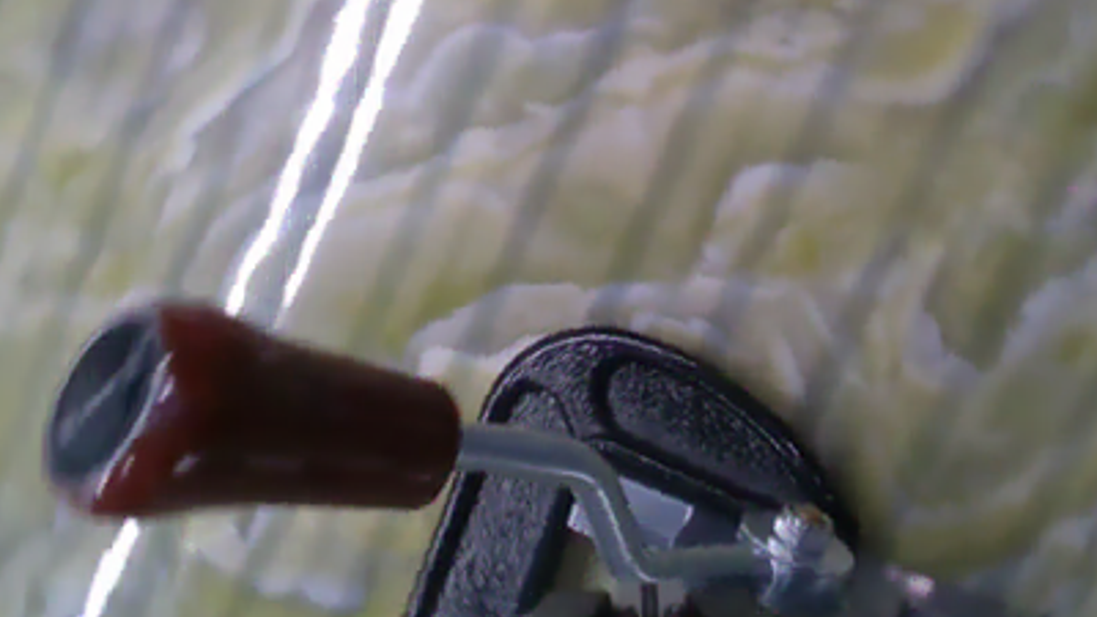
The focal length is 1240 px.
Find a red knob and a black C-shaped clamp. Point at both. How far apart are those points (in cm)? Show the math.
Red knob: at (253, 412), depth: about 22.8 cm
Black C-shaped clamp: at (604, 418), depth: about 42.6 cm
Offset across the image: about 6.0 cm
Depth offset = 42.6 - 22.8 = 19.8 cm
Distance = sqrt(offset across the image^2 + depth offset^2) = sqrt(6.0^2 + 19.8^2) = 20.7 cm
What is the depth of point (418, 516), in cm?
46.1
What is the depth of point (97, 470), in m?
0.225
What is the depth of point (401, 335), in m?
0.459
